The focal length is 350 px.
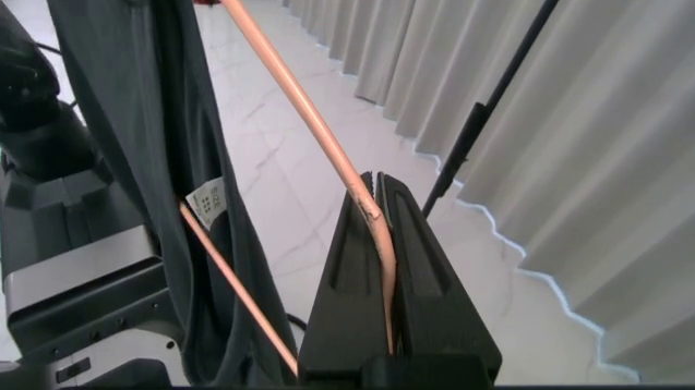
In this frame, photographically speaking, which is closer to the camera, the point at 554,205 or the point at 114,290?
the point at 114,290

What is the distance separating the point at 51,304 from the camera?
0.353 m

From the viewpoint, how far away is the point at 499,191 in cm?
159.3

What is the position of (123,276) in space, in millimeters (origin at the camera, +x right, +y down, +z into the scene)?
(-246, 89, 380)

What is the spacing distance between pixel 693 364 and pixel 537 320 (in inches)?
16.50

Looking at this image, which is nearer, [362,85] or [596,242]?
[596,242]

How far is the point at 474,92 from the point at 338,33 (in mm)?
1163

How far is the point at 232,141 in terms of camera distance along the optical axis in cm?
164.5

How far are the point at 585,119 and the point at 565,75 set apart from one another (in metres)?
0.177

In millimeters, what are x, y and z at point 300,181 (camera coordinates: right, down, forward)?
(-207, -61, 1560)

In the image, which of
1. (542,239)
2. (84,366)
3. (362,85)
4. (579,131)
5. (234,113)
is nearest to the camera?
(84,366)

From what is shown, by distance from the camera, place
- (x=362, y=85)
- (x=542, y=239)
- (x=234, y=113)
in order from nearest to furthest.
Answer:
(x=542, y=239), (x=234, y=113), (x=362, y=85)

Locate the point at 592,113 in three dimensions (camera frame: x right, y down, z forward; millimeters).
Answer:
(808, -267, 1139)

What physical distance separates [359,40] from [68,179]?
6.500 feet

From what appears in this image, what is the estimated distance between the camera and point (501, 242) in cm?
155.6

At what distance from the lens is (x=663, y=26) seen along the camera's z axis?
3.078 feet

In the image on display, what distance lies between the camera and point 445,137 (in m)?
1.769

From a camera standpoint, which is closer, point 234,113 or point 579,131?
point 579,131

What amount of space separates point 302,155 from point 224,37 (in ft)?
4.225

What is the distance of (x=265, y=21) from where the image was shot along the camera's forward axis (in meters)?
2.677

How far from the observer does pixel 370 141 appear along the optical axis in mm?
1888

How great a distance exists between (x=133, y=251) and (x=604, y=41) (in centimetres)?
135.5

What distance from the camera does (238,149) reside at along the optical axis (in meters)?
1.614
